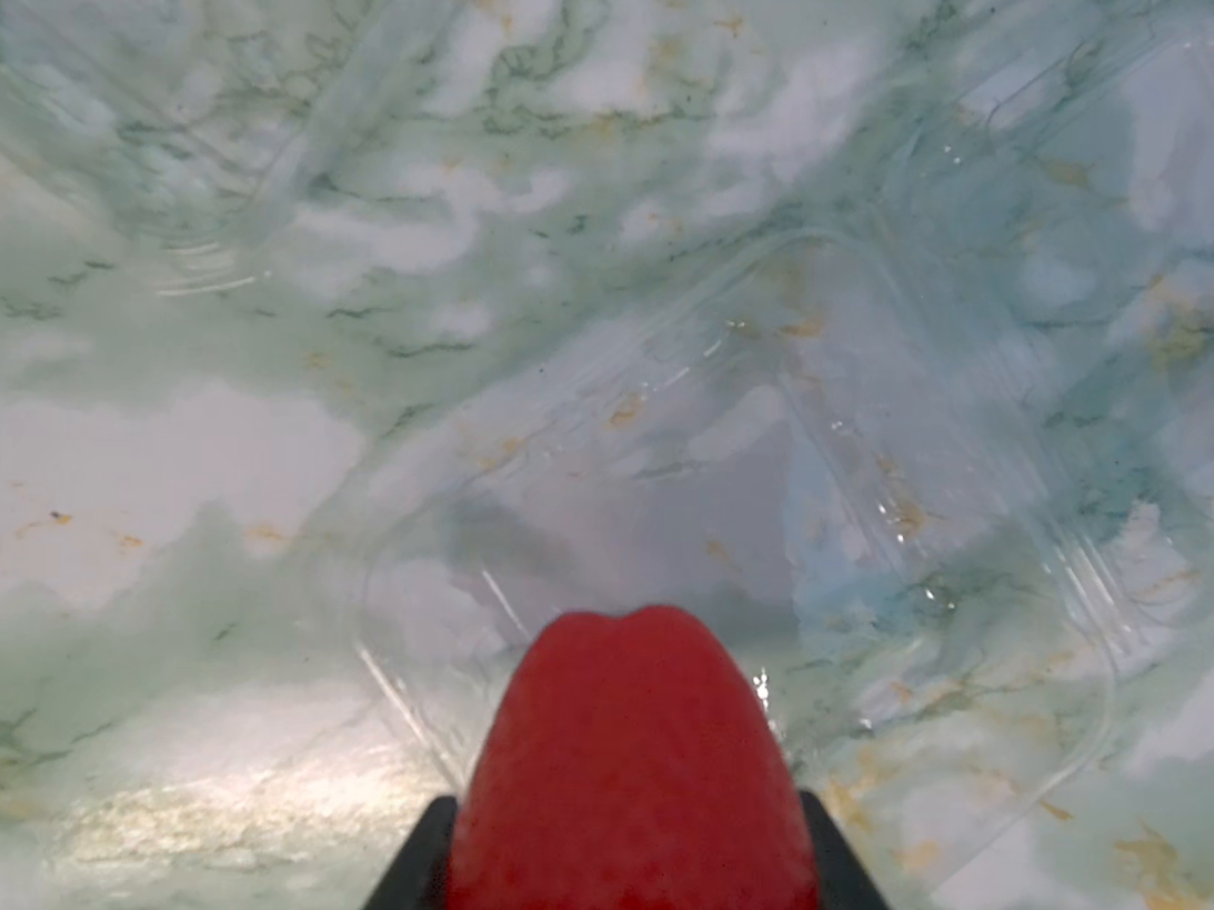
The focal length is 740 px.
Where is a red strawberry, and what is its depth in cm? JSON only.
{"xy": [635, 868], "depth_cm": 7.1}
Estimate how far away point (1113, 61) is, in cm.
15.9
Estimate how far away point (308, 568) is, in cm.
14.3
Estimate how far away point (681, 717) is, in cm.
8.2
